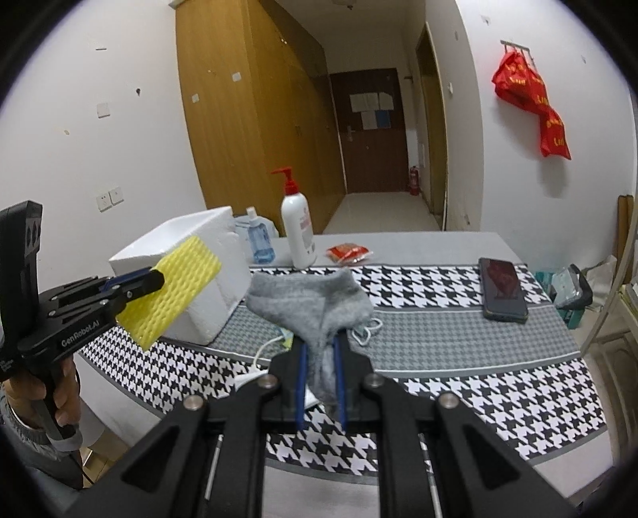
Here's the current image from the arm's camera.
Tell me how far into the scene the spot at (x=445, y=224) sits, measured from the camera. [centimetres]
199.5 centimetres
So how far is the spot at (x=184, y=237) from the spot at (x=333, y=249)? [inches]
11.8 inches
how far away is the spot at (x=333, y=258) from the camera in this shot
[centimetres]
50.1 centimetres
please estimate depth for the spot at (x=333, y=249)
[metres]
0.502 metres
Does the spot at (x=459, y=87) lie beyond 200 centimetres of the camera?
Nope
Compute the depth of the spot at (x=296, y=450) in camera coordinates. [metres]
0.190 metres
